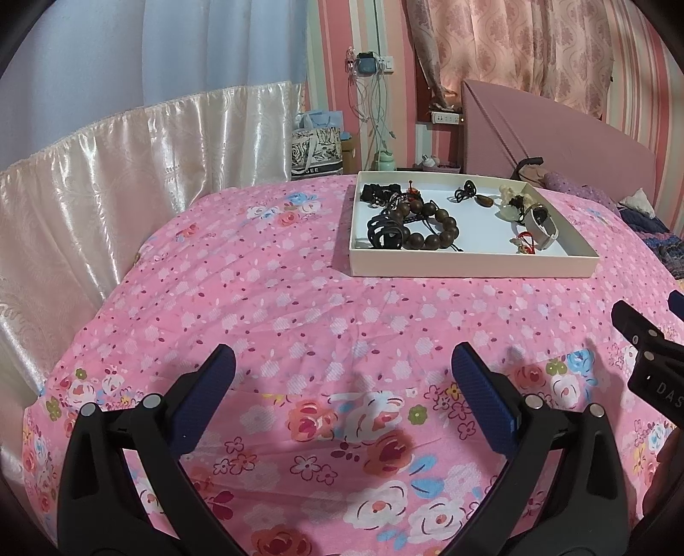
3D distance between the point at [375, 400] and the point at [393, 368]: 3.1 centimetres
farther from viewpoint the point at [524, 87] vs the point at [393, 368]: the point at [524, 87]
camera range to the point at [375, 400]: 17.2 centimetres
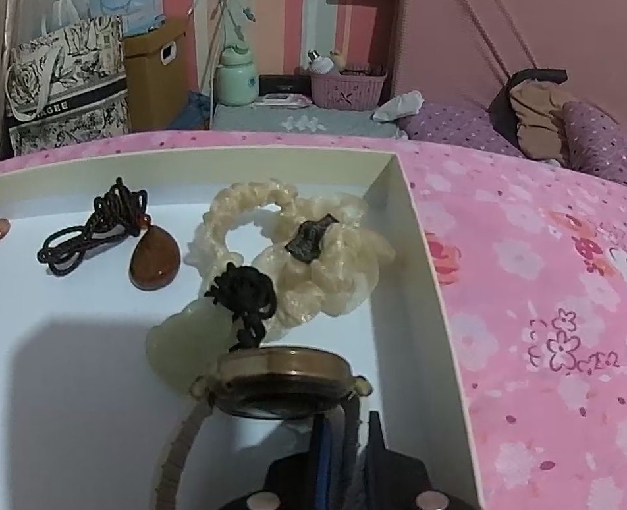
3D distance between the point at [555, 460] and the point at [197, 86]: 119.3 centimetres
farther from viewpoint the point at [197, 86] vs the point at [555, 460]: the point at [197, 86]
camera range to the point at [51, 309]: 15.9 centimetres
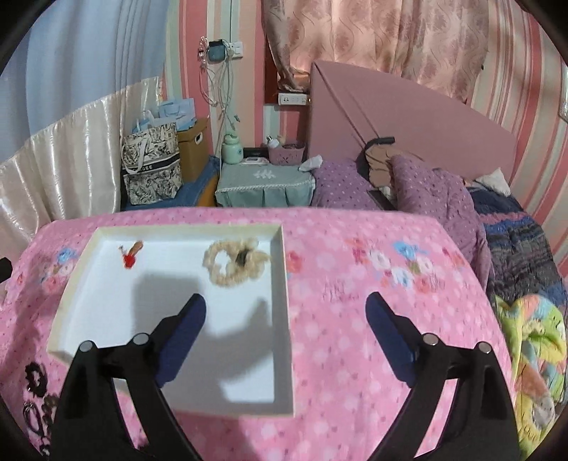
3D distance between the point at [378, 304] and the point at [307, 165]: 102.7 centimetres
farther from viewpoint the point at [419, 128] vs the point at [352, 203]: the point at [419, 128]
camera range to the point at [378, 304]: 9.1 centimetres
